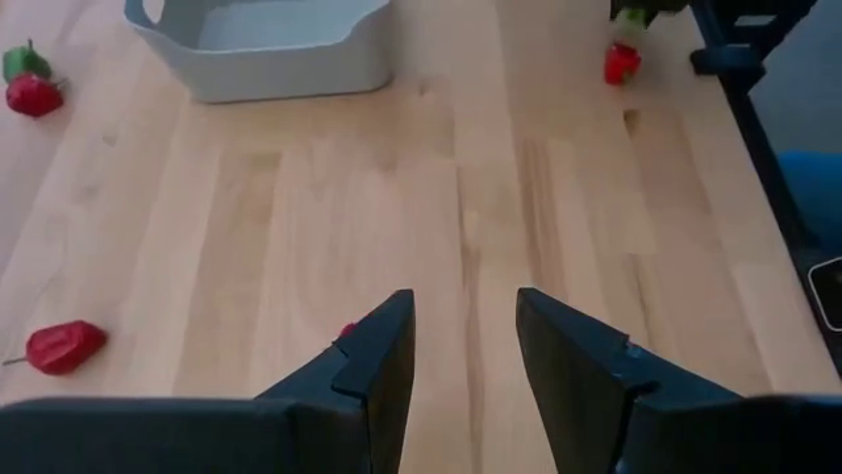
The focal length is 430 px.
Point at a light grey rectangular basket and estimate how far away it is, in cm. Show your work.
Location: (250, 50)
Opposite edges: (154, 51), (387, 51)
Apparent span = 387 - 154 = 233 px
Real span ≈ 17.1 cm
Depth = focal length · real span / apparent span = 430 · 17.1 / 233 = 31.6 cm
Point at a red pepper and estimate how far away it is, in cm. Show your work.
Location: (33, 94)
Opposite edges: (26, 113), (43, 79)
Apparent span = √((43 - 26)² + (113 - 79)²) = 38 px
Real span ≈ 3.2 cm
Depth = focal length · real span / apparent span = 430 · 3.2 / 38 = 36.2 cm
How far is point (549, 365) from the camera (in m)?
0.085
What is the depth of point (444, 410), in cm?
25.8
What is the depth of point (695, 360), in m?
0.267
